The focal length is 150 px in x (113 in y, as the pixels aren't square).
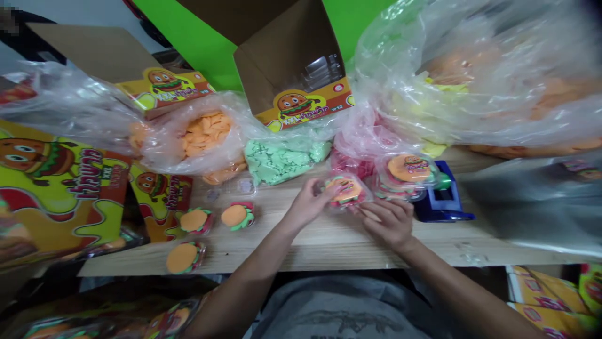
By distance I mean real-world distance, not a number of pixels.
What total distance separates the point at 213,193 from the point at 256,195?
12.6 centimetres

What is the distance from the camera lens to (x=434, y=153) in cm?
35.9

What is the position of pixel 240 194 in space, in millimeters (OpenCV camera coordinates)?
(-170, 92, 395)

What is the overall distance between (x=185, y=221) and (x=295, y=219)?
29.6cm

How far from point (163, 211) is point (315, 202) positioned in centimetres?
35.4

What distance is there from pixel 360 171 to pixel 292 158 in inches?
6.67

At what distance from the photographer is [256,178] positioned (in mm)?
394

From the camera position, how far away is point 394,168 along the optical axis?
9.19 inches

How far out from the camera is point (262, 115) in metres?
0.300

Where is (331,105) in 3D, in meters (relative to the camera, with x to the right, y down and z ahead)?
(0.051, -0.156, 0.276)

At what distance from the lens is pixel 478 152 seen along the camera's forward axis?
0.363m

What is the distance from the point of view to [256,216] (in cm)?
34.8

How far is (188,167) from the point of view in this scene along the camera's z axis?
31.7cm

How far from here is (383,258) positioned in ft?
0.913

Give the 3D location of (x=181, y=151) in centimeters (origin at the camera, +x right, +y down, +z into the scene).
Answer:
(-35.8, -6.7, 42.9)

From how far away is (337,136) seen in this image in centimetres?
32.4

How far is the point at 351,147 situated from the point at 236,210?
306 mm

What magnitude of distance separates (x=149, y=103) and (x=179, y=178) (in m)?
0.249
